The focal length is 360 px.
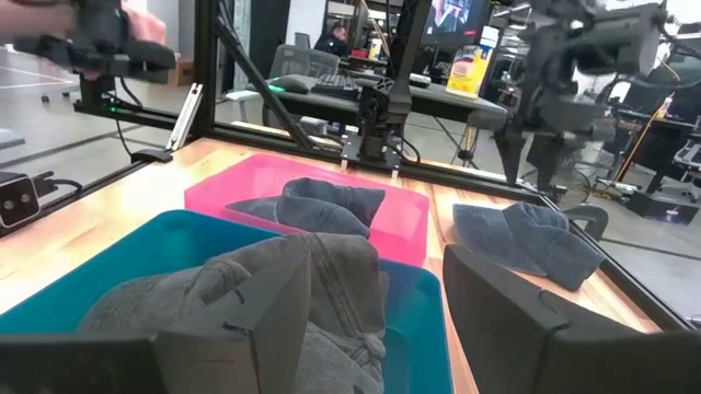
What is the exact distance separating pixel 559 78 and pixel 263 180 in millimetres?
405

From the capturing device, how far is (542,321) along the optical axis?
0.062m

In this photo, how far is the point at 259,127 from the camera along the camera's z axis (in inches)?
32.00

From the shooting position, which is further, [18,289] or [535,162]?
[535,162]

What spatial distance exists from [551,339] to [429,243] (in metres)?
0.454

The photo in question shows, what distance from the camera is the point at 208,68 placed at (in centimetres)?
68.0

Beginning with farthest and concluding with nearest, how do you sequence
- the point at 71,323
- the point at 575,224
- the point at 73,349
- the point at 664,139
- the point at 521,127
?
the point at 664,139 > the point at 575,224 > the point at 521,127 > the point at 71,323 > the point at 73,349

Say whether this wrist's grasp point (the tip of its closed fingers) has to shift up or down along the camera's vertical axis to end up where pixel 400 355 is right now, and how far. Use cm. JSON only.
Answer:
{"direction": "down", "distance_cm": 11.6}

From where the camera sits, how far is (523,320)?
0.067m

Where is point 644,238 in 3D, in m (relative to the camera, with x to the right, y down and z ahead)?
(2.493, 0.327, 2.946)

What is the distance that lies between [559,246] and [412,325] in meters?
0.268

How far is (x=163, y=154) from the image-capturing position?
593 millimetres

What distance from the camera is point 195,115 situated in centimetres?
70.6

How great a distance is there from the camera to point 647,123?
343.0cm

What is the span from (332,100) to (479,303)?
106.7 centimetres

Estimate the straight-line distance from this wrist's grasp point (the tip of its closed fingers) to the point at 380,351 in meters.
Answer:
0.120

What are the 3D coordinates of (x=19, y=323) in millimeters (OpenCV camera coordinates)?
(-183, 69, 195)

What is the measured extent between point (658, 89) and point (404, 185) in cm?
414.7

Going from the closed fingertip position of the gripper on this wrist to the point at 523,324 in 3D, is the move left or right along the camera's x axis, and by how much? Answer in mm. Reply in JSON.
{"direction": "right", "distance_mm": 23}

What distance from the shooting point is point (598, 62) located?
16.38 inches

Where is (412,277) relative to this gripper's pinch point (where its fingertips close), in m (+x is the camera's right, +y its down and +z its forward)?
(0.046, 0.051, 0.203)

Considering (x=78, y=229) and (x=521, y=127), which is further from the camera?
(x=521, y=127)

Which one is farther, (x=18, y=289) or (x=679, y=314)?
(x=679, y=314)

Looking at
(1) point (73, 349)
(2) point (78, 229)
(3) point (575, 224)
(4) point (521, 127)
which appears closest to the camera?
(1) point (73, 349)

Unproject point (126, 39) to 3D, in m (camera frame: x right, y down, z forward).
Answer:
(-0.230, -0.165, 0.363)

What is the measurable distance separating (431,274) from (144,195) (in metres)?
0.391

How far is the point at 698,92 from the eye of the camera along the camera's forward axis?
336.3cm
